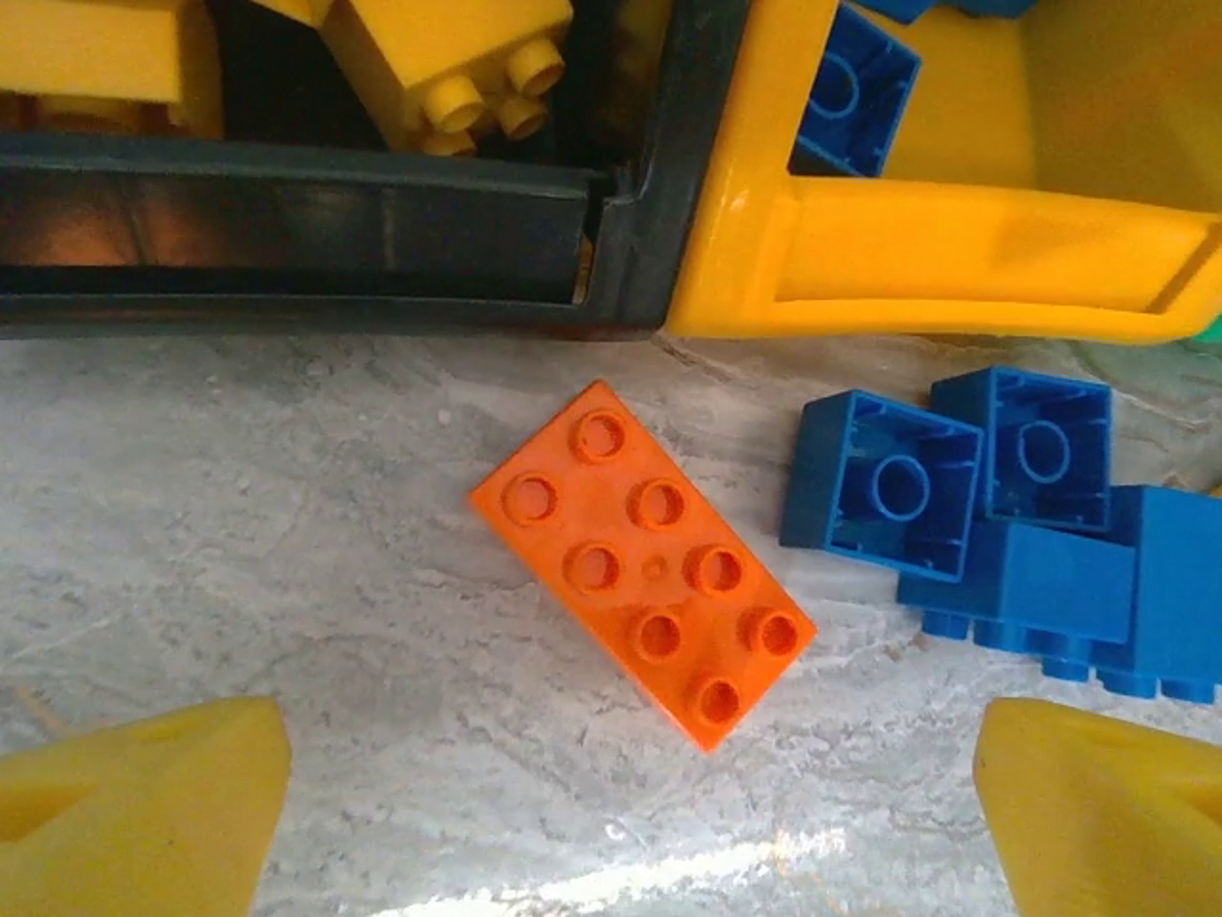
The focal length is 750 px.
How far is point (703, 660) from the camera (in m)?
0.134
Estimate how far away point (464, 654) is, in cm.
14.2
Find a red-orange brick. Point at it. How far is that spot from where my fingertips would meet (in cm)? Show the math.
Where the fingertips would meet: pixel (630, 741), depth ≈ 9.3 cm
Red-orange brick: pixel (642, 566), depth ≈ 13.2 cm
Forward = object depth − fingertip depth = 13.2 − 9.3 = 3.9 cm
Right of the fingertips ≈ 0.3 cm
Down from the fingertips ≈ -1.6 cm
Total distance = √(forward² + right² + down²) = √(3.9² + 0.3² + (-1.6)²) = 4.2 cm
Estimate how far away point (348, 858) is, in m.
0.133
